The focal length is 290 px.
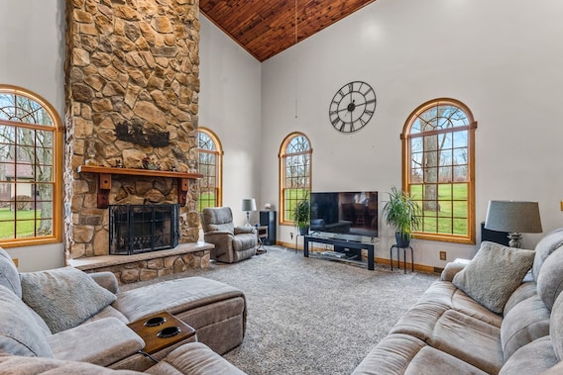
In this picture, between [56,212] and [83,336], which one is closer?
[83,336]

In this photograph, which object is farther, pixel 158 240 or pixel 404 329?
pixel 158 240

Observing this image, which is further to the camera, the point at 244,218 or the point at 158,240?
the point at 244,218

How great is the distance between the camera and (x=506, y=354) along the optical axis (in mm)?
1333

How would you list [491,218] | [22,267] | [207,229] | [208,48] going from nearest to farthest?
[491,218]
[22,267]
[207,229]
[208,48]

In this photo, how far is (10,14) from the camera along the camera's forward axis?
383cm

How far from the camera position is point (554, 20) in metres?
3.69

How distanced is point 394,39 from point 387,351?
5.11 m

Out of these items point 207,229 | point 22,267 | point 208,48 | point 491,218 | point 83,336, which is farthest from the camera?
point 208,48

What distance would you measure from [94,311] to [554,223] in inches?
196

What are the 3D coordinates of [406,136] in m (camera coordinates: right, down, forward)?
(2.08, -0.85, 4.81)

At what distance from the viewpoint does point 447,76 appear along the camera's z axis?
4434 millimetres

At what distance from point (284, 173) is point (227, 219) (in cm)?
184

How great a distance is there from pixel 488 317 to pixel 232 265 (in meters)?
3.76

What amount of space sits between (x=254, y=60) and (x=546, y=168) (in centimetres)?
606

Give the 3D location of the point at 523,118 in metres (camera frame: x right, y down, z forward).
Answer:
(3.20, -0.91, 3.84)

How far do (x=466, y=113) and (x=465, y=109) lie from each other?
0.06 metres

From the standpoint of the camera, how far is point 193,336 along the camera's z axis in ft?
4.94

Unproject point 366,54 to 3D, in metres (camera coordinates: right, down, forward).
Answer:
(1.55, -2.44, 5.32)

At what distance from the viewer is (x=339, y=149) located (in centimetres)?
566

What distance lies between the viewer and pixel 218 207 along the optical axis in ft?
20.4

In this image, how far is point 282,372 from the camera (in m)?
1.94

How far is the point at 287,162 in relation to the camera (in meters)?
6.71
